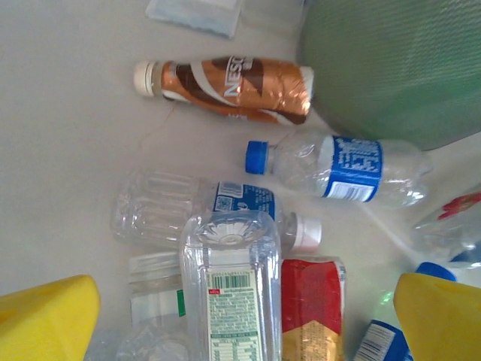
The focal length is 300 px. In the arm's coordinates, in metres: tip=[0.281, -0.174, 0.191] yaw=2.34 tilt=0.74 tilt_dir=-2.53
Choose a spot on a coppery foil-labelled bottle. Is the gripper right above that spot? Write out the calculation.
Coppery foil-labelled bottle: at (229, 89)
Going straight down, the gripper lands at: (228, 280)
Gap right in the picture ≈ 0.005 m
Gap up in the picture ≈ 0.151 m
Picture right, in the arm's axes = (cos(yaw), sin(yaw)) = (cos(2.34), sin(2.34)) = (-0.696, 0.718)
Picture up, in the arm's axes = (-sin(yaw), cos(yaw)) = (-0.718, -0.696)
Move = gap right · picture right + gap up · picture up = 0.005 · (-0.696, 0.718) + 0.151 · (-0.718, -0.696) = (-0.112, -0.102) m
Target = tip + move = (0.281, -0.174) + (-0.112, -0.102) = (0.169, -0.276) m
Distance to move = √((-0.112)² + (-0.102)²) = 0.151 m
Lined up (within 0.02 m)? 0.151 ≥ 0.02, so no
